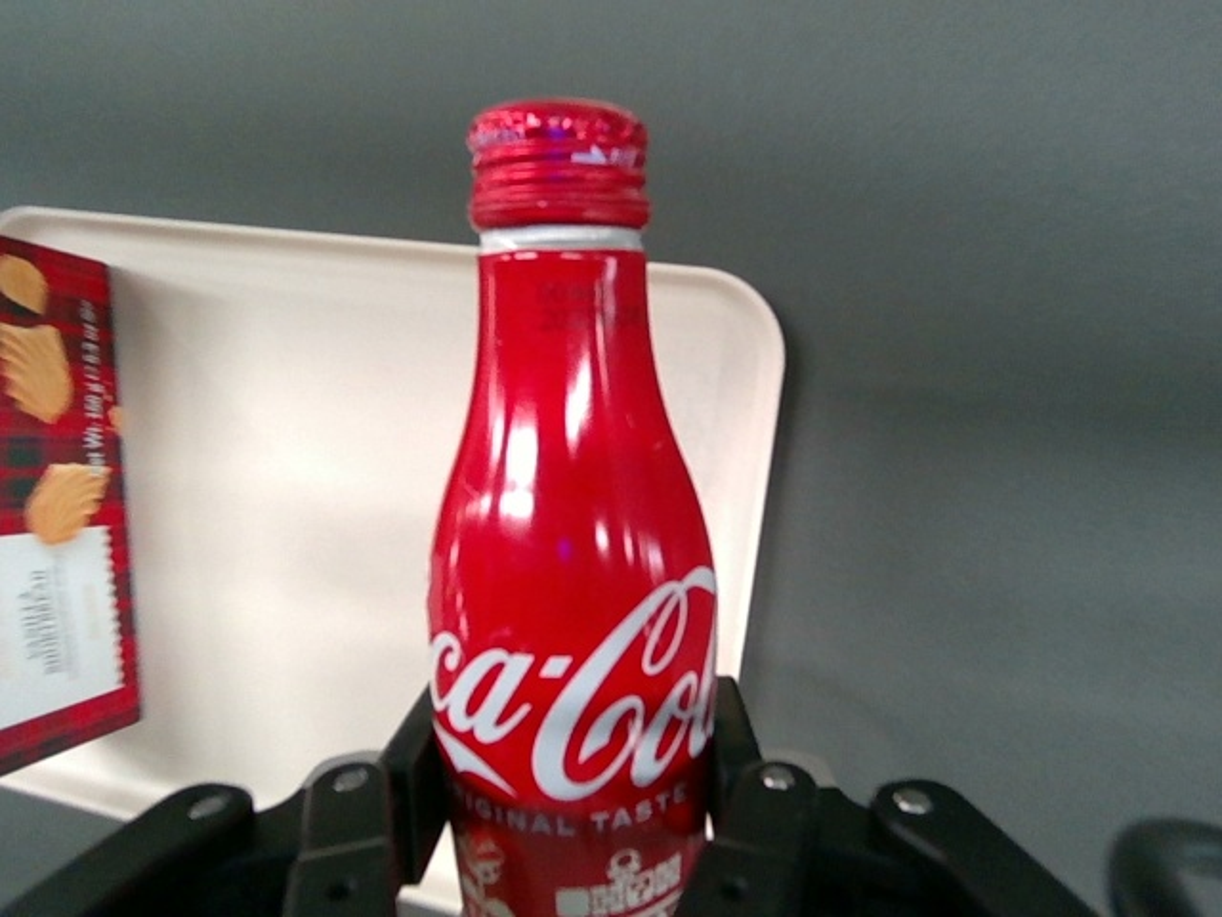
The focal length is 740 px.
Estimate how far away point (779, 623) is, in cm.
28.4
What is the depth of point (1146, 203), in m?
0.263
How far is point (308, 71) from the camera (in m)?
0.318
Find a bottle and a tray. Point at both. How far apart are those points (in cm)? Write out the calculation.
Bottle: at (569, 568), depth ≈ 10.3 cm
Tray: at (294, 363), depth ≈ 31.8 cm
Offset across the image ≈ 14.5 cm
Depth offset = 31.8 - 10.3 = 21.5 cm
Total distance = sqrt(offset across the image^2 + depth offset^2) = sqrt(14.5^2 + 21.5^2) = 25.9 cm
